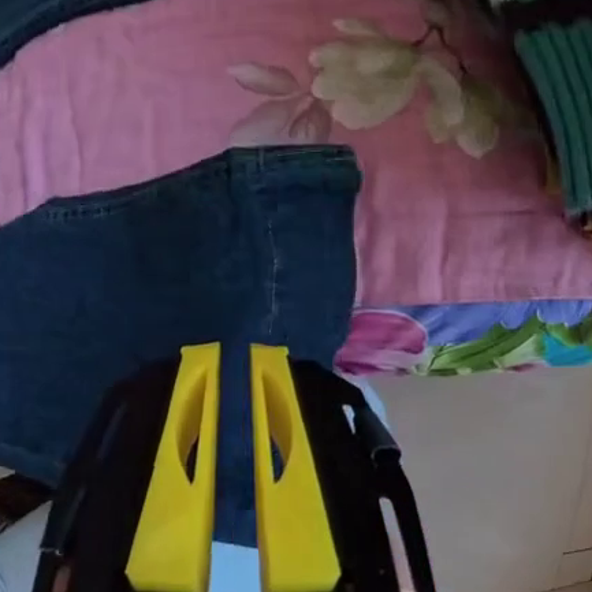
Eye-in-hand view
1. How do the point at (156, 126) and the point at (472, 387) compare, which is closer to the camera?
The point at (156, 126)
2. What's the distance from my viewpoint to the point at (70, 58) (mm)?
257 mm
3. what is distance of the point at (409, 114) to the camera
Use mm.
231 mm
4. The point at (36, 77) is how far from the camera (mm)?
260 mm
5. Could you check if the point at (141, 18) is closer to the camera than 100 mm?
No
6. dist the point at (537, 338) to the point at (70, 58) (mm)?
422 mm
